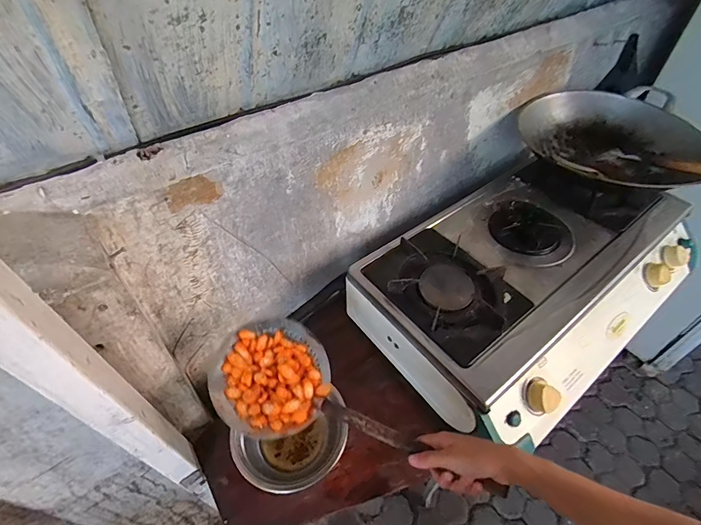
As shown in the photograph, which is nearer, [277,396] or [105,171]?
[105,171]

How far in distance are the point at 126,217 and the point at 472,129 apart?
727 millimetres

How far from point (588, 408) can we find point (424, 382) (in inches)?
45.97

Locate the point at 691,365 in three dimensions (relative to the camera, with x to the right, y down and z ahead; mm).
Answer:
(1398, 419, 1599)

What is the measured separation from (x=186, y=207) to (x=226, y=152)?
9.6 cm

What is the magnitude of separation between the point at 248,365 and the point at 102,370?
0.655 ft

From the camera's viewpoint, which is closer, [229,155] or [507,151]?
[229,155]

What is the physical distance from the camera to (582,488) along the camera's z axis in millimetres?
390

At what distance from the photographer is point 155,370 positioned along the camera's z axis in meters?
0.543

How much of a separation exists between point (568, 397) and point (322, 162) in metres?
0.569

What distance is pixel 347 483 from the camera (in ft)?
2.169

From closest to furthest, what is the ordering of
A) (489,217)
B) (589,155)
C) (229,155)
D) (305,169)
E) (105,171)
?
(105,171), (229,155), (305,169), (489,217), (589,155)

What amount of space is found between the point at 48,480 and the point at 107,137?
49.9 centimetres

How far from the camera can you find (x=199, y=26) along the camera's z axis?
1.479 ft

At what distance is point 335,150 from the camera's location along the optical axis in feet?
2.131

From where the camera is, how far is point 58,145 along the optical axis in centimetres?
49.1

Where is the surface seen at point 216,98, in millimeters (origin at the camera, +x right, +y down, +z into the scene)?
(-202, -248, 572)

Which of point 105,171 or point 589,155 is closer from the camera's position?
point 105,171

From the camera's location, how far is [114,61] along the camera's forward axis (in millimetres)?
429

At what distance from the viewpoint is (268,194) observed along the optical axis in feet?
2.029

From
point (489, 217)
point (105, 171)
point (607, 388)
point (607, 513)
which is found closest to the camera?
point (607, 513)

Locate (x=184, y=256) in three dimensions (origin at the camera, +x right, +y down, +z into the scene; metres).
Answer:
(-0.258, -0.010, 0.593)

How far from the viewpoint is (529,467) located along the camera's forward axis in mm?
413
